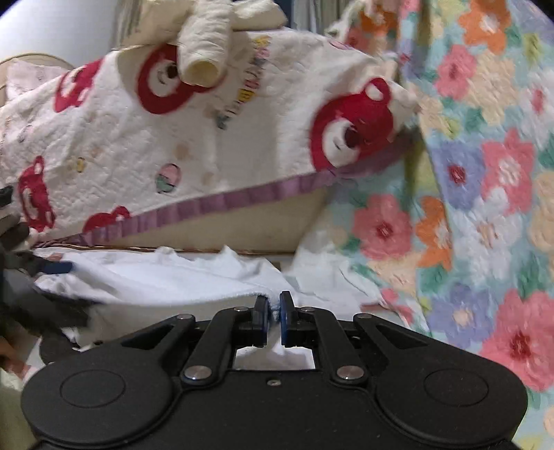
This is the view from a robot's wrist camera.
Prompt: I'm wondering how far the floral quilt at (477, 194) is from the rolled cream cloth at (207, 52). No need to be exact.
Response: 23in

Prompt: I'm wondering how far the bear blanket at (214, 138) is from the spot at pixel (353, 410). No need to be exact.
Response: 23in

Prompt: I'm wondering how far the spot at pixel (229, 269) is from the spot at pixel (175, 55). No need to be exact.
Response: 22in

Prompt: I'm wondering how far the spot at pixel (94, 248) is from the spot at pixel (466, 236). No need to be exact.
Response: 36in

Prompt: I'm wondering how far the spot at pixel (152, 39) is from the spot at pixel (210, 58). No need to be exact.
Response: 11in

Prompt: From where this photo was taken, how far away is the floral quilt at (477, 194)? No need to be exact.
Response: 15in

